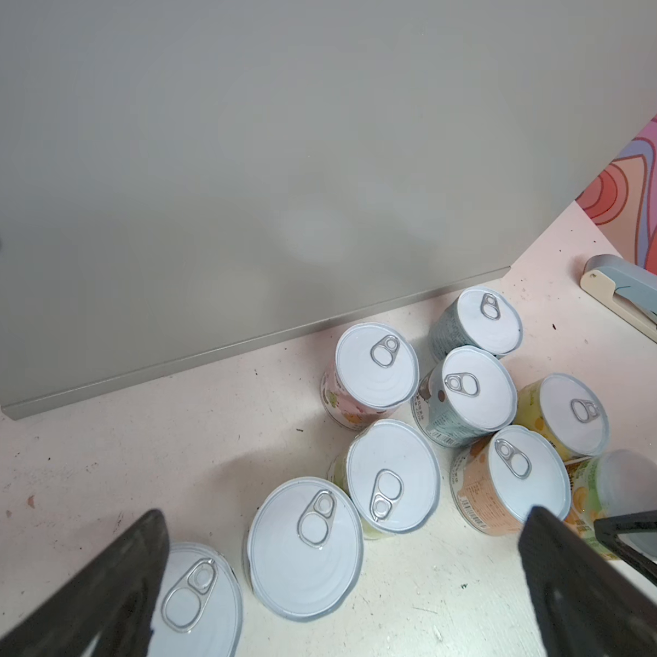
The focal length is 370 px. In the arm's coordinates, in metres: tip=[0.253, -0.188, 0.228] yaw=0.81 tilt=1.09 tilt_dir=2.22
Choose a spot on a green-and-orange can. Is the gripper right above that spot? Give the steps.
Green-and-orange can: at (634, 500)
Going straight down, the gripper lands at: (263, 568)
Error right in the picture ≈ 0.278 m
Error up in the picture ≈ 0.040 m
Picture right, in the arm's axes = (cos(yaw), sin(yaw)) = (cos(0.81), sin(0.81)) = (0.689, 0.724)
Picture up, in the arm's axes = (-sin(yaw), cos(yaw)) = (-0.724, 0.689)
Move = error right × picture right + error up × picture up = 0.278 × (0.689, 0.724) + 0.040 × (-0.724, 0.689) = (0.163, 0.229) m
Target = tip + move = (0.253, -0.188) + (0.163, 0.229) = (0.416, 0.041) m
Length of the move = √(0.163² + 0.229²) = 0.281 m
Lined up (within 0.02 m)? 0.281 ≥ 0.02, so no
